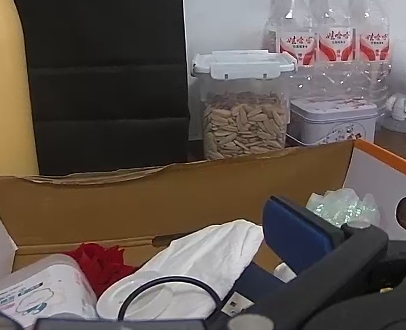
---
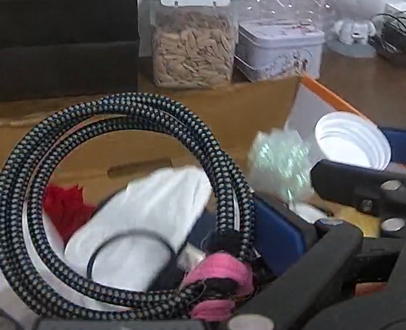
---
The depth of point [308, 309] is 2.9 in.
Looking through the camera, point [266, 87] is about 15.5 in away.
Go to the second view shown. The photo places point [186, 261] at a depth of 9.0 in.
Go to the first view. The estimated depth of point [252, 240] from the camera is 9.4 in.
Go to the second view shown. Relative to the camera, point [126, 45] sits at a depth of 19.3 in.
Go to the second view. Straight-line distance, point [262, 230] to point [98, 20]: 15.7 in.
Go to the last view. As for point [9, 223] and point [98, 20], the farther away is point [98, 20].
